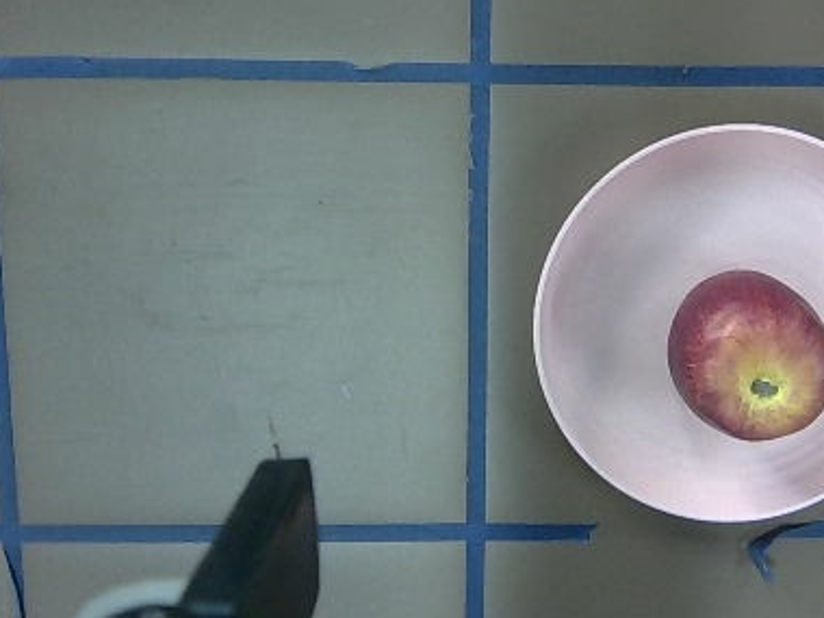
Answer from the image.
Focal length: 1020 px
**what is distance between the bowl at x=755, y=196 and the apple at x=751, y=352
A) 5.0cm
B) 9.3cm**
B)

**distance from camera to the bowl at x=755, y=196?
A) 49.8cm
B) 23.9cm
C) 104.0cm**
A)

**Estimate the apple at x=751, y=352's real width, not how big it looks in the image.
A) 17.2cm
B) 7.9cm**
B)

